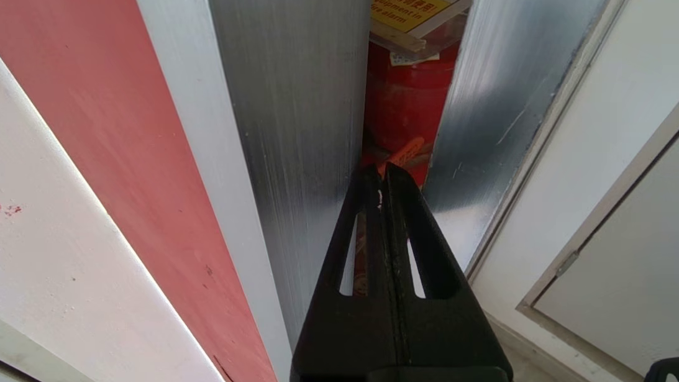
The distance between the lens and the spot at x=602, y=364 is 115.9 centimeters.
The distance between the lens and the spot at x=61, y=365 is 34.8 centimeters.
The distance between the lens and the spot at x=6, y=345 is 29.4 centimeters.
